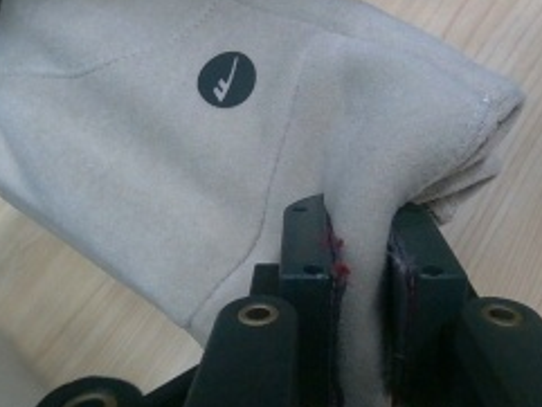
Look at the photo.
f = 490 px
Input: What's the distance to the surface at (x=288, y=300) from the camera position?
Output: 7.6 centimeters
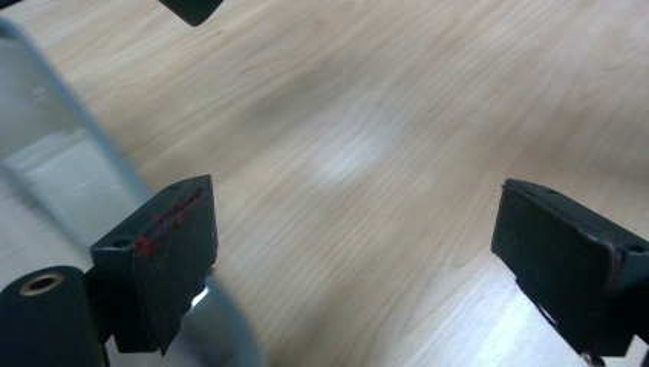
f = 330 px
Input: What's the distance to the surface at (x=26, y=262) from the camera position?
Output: 20.2 centimeters
